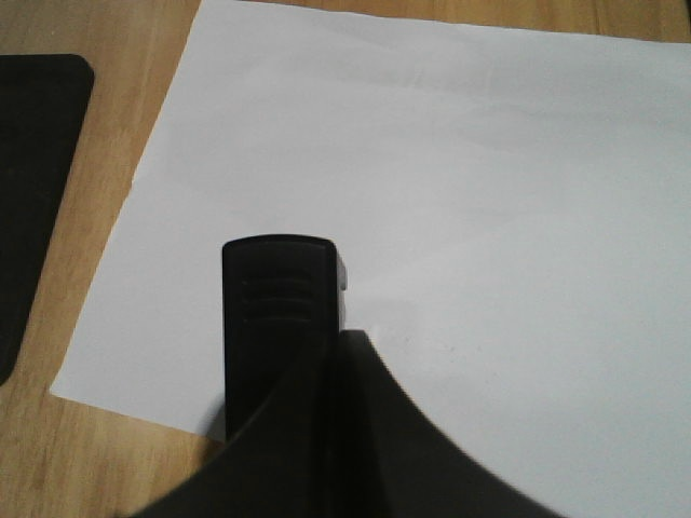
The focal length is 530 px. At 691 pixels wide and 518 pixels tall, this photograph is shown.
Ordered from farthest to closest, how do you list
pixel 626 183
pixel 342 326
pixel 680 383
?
1. pixel 626 183
2. pixel 680 383
3. pixel 342 326

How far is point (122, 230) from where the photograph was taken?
0.262 m

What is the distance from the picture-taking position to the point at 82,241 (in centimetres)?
26.6

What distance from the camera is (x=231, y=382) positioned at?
0.147 m

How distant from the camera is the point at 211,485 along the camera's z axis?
6.4cm

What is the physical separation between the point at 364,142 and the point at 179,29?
0.435ft

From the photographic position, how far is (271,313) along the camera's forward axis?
0.474ft

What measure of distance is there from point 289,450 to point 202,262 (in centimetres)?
19.0

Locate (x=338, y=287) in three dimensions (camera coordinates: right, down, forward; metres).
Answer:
(0.002, 0.015, 0.151)

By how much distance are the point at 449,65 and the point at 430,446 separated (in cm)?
23.2

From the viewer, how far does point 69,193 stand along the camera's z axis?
277mm

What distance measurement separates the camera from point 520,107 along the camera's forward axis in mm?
254

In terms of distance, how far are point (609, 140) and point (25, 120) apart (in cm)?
29.4

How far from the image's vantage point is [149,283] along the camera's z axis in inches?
9.89

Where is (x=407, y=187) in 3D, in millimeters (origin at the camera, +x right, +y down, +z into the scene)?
(35, -23, 248)

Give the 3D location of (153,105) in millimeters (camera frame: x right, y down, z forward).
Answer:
(-97, -71, 293)

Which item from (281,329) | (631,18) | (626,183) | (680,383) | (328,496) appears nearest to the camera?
(328,496)

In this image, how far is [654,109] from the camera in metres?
0.242

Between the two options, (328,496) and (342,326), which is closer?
(328,496)

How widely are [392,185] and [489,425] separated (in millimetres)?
111

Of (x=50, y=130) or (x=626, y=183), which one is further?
(x=50, y=130)

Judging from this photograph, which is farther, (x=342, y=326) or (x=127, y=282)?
(x=127, y=282)

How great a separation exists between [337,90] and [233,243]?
0.504 ft
